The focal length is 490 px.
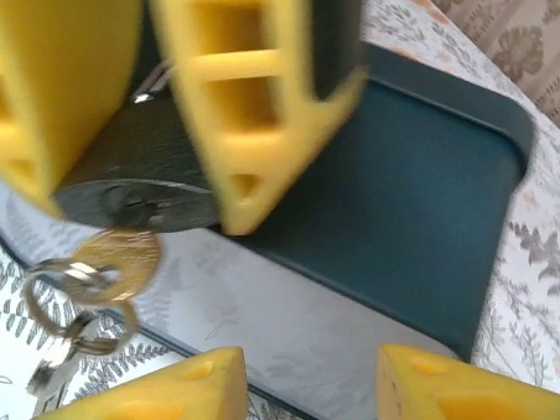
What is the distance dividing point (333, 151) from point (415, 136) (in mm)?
23

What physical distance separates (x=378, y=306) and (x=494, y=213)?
0.126ft

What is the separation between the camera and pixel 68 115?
0.289 ft

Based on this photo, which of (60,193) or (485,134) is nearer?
(60,193)

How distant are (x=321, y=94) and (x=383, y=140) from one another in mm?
58

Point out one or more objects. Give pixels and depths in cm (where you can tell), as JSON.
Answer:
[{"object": "padlock", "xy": [141, 166], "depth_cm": 8.5}, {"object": "wire ring", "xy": [63, 286]}, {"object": "key", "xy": [119, 259], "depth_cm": 8.1}, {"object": "dark blue tin", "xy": [402, 197], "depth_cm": 11.1}]

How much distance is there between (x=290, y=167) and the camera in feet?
0.246

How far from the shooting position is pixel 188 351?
0.709 feet

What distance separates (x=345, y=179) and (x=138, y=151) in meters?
0.048

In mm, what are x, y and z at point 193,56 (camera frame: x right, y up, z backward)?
(-12, 21, -67)

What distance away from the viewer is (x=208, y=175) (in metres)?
0.081

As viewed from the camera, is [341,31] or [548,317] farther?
[548,317]

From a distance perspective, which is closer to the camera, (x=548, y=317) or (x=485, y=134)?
(x=485, y=134)

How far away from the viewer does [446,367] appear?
3.12 inches

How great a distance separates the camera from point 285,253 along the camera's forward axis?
4.03 inches

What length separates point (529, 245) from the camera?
369 millimetres

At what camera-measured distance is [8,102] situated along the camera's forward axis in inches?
3.39

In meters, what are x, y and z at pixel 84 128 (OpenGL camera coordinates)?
(-0.037, 0.016, -0.093)
